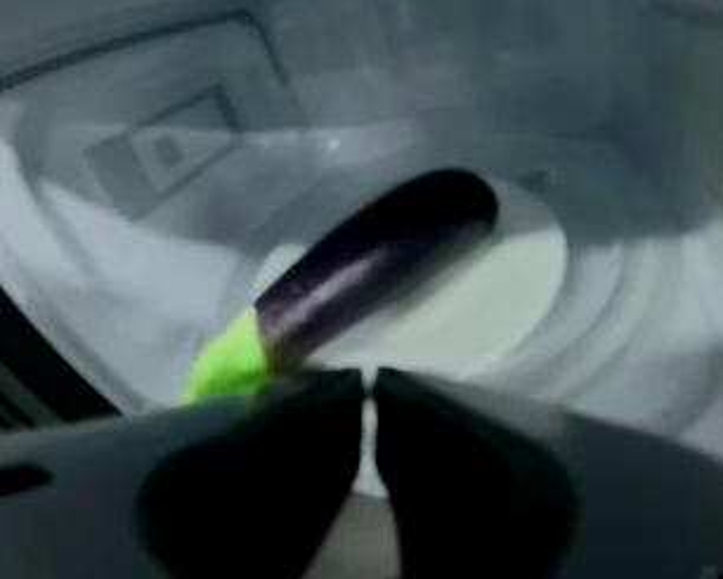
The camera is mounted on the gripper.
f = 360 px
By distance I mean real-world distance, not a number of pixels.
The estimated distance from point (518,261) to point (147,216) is 219 millimetres.
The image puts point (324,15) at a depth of 215 millimetres.
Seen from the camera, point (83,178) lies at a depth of 162 millimetres.
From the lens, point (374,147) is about 294 millimetres away.
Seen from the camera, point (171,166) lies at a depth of 221 millimetres.
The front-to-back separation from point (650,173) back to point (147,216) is 44 millimetres.
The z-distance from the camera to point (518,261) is 158 millimetres.
